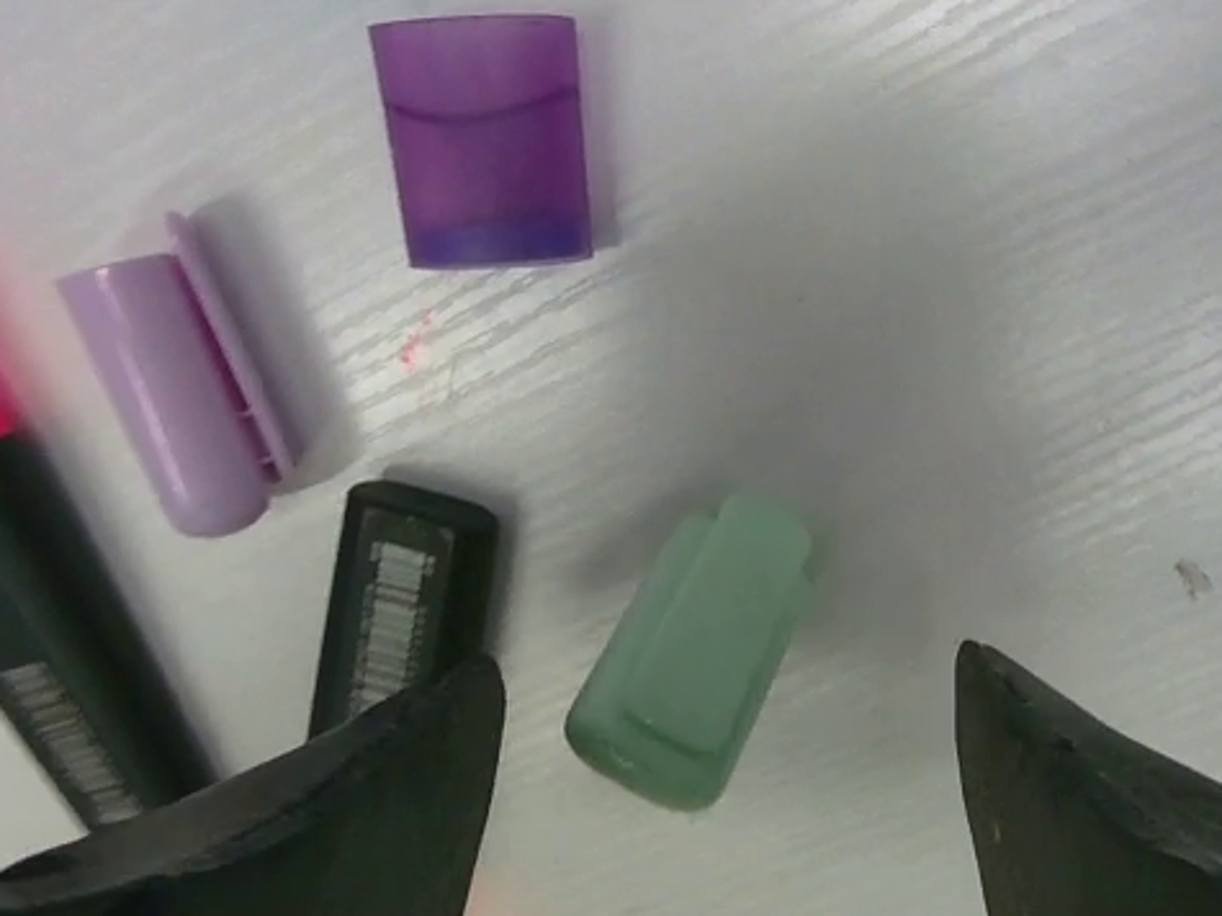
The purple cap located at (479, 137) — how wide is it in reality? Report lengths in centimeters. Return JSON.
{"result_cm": 2.6}
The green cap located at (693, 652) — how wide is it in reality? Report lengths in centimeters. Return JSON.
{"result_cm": 2.4}
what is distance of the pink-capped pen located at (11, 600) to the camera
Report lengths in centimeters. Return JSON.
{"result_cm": 15.9}
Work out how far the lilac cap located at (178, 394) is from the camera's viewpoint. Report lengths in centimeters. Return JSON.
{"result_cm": 14.1}
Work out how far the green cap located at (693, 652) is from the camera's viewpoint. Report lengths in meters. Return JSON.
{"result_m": 0.151}
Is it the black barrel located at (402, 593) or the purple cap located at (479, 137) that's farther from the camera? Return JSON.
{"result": "black barrel"}
